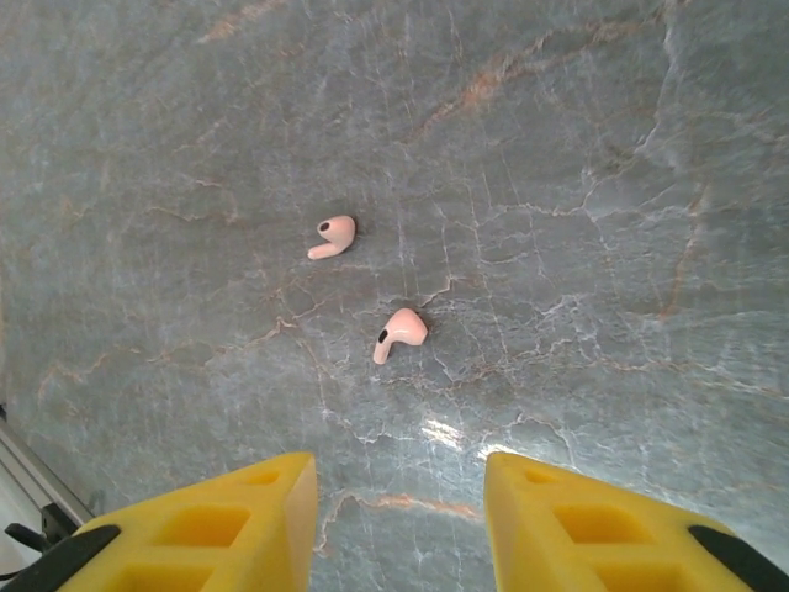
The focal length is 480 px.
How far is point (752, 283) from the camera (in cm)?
13.6
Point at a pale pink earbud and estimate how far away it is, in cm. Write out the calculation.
Location: (403, 327)
Endpoints: (376, 344), (422, 321)
Apparent size = √((422 − 376)² + (344 − 321)²) = 51 px
Physical size ≈ 2.1 cm
Distance = focal length × physical size / apparent size = 480 × 2.1 / 51 = 19.8 cm
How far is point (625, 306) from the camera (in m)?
0.157
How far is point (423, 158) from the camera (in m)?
0.196
